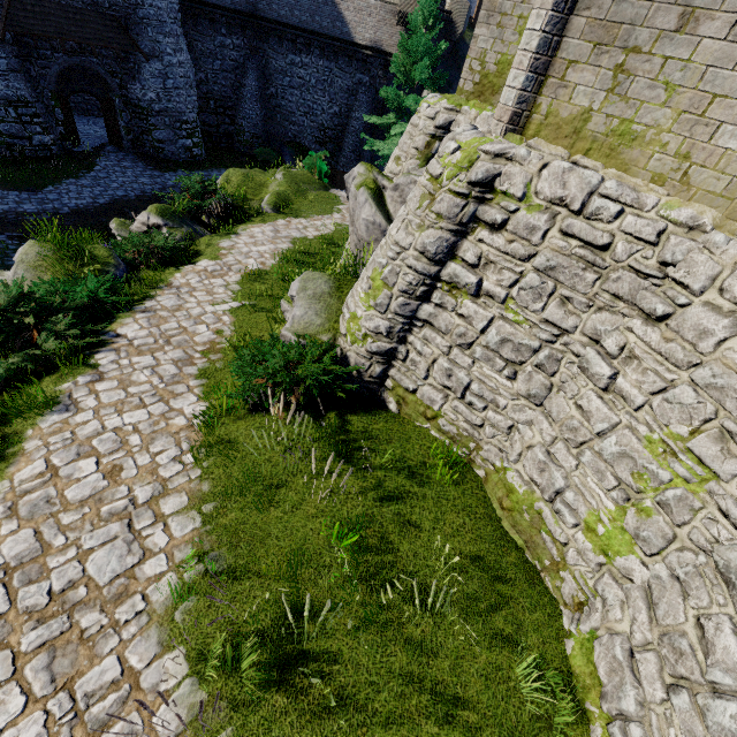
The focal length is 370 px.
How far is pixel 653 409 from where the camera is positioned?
4.09 meters

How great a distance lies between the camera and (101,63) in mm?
20250

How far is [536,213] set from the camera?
4.74 metres

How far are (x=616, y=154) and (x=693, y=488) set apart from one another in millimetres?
3850

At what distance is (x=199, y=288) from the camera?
383 inches

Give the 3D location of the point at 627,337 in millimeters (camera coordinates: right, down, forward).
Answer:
(3102, -366, 4422)

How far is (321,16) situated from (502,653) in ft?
104

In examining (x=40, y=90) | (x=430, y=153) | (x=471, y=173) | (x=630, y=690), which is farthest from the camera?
(x=40, y=90)

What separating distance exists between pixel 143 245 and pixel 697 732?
13.3 metres

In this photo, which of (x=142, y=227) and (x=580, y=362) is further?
(x=142, y=227)

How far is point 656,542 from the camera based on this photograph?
3924 millimetres

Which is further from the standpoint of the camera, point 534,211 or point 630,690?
point 534,211

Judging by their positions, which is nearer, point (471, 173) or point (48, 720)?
point (48, 720)

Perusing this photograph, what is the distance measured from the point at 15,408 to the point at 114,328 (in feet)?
8.72

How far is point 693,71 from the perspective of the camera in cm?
375

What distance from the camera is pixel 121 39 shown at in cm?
1967

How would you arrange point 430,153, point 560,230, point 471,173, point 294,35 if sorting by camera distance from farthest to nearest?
point 294,35, point 430,153, point 471,173, point 560,230

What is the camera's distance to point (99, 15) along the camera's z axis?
1895 cm

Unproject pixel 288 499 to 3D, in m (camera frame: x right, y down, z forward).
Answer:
(-1.11, 1.82, 5.12)

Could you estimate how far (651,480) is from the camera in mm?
4039

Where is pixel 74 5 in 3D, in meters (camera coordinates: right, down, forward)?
(-14.68, -18.13, 18.39)

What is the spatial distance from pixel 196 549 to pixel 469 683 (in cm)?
342

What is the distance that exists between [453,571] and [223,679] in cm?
285
